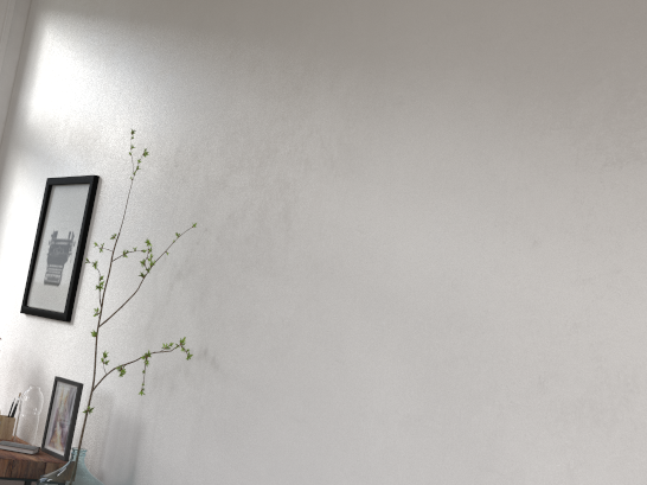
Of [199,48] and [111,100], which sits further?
[111,100]

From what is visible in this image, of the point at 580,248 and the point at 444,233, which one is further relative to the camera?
the point at 444,233

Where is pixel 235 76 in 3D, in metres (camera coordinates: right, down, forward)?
(-0.41, -0.77, 4.86)

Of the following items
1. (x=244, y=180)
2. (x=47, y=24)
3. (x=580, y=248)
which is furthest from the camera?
(x=47, y=24)

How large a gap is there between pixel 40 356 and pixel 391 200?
113 inches

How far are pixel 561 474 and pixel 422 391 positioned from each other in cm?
62

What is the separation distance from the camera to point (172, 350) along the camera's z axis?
4.58 m

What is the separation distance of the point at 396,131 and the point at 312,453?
4.04 ft

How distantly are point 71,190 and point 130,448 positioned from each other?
1.74 metres

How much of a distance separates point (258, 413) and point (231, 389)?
228 millimetres

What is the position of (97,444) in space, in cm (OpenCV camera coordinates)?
(-111, 99, 518)

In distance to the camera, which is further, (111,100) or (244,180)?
(111,100)

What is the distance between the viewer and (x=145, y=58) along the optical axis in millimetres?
5618

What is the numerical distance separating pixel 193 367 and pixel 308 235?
0.90 meters

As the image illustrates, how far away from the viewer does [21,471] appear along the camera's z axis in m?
4.82

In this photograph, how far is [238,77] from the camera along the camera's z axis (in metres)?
4.83

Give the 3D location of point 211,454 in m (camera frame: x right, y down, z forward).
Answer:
(-0.47, 0.88, 4.40)

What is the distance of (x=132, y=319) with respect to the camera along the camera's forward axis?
5159 millimetres

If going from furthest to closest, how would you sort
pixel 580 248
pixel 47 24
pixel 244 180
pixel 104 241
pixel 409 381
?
pixel 47 24, pixel 104 241, pixel 244 180, pixel 409 381, pixel 580 248

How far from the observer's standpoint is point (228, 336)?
4484 millimetres

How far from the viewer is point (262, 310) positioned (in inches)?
170

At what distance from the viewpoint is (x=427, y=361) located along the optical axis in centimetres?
354

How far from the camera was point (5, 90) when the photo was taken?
7048 mm
